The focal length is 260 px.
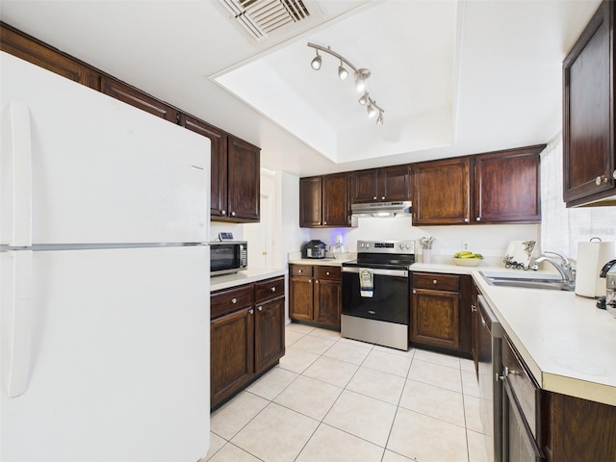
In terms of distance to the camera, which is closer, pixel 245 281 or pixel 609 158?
pixel 609 158

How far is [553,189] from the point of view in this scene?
7.66 feet

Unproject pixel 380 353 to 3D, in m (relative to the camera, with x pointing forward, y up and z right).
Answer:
(2.73, -1.29, 0.76)

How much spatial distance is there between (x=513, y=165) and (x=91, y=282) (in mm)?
3450

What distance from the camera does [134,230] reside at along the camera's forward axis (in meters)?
1.01

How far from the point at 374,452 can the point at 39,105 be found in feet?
7.05

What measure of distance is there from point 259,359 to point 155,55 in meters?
2.19

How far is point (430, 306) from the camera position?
8.95ft

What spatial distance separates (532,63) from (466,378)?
2.34m

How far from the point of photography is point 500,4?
1037 mm

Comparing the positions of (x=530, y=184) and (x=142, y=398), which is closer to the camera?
(x=142, y=398)

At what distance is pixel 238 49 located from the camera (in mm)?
1337

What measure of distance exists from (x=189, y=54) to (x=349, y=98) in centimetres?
153

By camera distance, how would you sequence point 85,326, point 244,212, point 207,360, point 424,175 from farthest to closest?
point 424,175 > point 244,212 > point 207,360 > point 85,326

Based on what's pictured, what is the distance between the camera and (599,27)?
102 centimetres

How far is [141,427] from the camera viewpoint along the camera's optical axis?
3.43 feet

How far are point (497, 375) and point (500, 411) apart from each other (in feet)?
0.46

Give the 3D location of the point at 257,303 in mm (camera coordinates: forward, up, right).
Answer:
(2158, -602, -419)

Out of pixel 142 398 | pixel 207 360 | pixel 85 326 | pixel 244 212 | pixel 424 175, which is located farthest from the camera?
pixel 424 175

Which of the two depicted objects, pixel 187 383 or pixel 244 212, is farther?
pixel 244 212

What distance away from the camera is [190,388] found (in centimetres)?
124

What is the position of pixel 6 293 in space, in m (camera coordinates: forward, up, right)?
(0.71, -0.17, -0.83)

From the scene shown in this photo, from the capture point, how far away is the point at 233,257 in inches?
90.1
